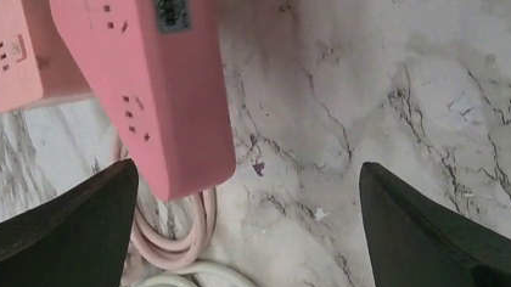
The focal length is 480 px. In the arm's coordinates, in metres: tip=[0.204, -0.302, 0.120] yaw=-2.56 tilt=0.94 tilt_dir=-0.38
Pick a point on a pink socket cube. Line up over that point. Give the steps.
Pink socket cube: at (31, 69)
Going straight down, the gripper lands at: (386, 128)
Gap right in the image: about -0.158 m
Gap up in the image: about 0.026 m
Image right, in the arm's axes = (cos(yaw), sin(yaw)) = (cos(-2.56), sin(-2.56)) = (-0.836, -0.549)
Image up, in the arm's axes = (-sin(yaw), cos(yaw)) = (0.549, -0.836)
Move = gap right * image right + gap up * image up = -0.158 * (-0.836, -0.549) + 0.026 * (0.549, -0.836) = (0.146, 0.065) m
New position = tip + move = (0.204, -0.302) + (0.146, 0.065) = (0.350, -0.237) m
Distance to move = sqrt(0.146^2 + 0.065^2) = 0.160 m
Lined up before moving (within 0.02 m)? 0.160 >= 0.02, so no
